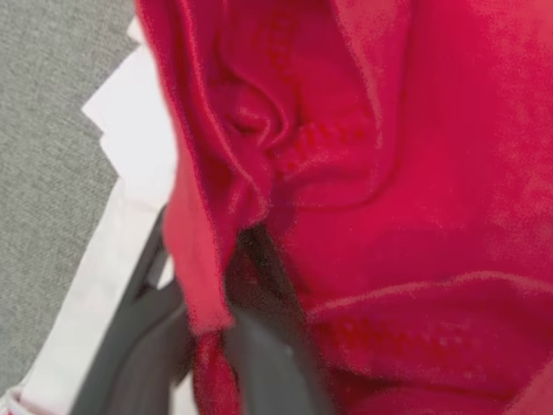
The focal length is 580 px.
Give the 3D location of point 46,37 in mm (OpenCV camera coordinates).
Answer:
(-63, -46, 147)

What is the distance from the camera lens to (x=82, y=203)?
0.144 metres

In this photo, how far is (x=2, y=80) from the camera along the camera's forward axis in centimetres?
15.1

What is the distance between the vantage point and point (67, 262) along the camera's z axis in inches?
5.76

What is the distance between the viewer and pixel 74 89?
0.472 ft

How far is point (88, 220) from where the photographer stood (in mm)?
143

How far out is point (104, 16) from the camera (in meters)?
0.141

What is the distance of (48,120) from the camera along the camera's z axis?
0.147m

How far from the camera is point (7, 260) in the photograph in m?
0.153

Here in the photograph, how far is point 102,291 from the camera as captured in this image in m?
0.137
